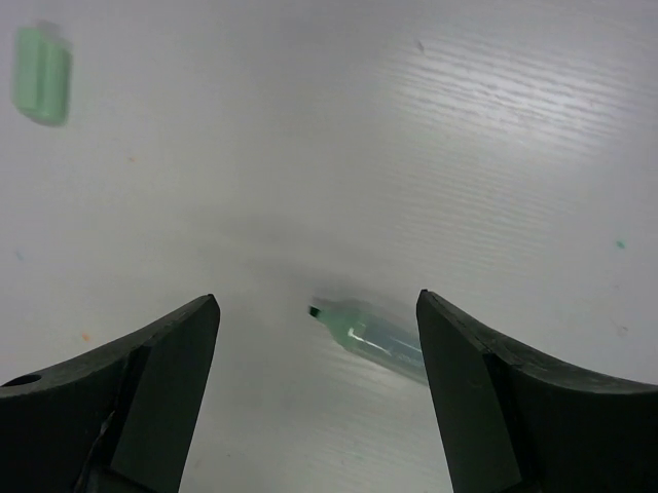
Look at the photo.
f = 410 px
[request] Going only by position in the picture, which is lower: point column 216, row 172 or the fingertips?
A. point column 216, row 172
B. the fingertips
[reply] B. the fingertips
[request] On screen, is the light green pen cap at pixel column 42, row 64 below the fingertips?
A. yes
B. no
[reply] B. no
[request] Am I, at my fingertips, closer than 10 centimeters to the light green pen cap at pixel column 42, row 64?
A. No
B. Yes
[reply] A. No
